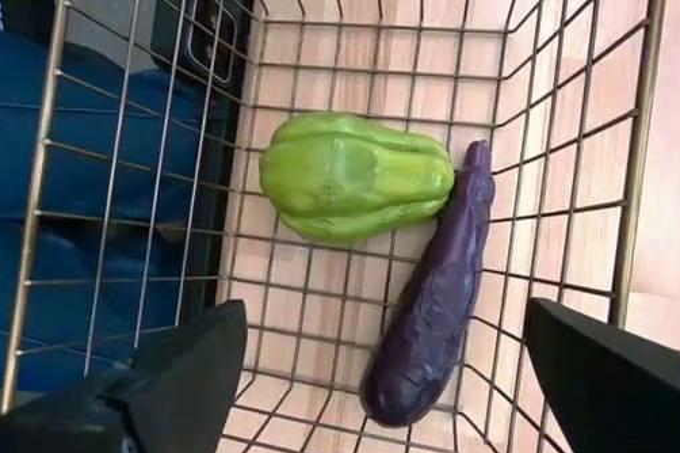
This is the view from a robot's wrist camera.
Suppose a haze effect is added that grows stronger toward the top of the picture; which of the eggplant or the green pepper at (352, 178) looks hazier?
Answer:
the green pepper
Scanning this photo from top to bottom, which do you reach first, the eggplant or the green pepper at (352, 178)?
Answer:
the green pepper
